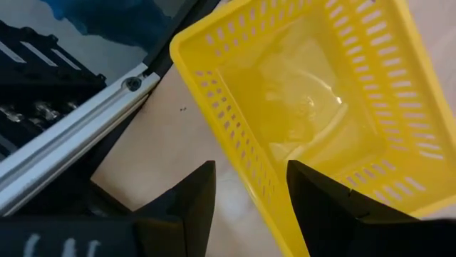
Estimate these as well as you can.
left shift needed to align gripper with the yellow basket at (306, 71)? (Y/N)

N

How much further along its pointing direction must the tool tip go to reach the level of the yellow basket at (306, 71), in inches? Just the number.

3

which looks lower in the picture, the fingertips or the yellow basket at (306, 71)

the fingertips

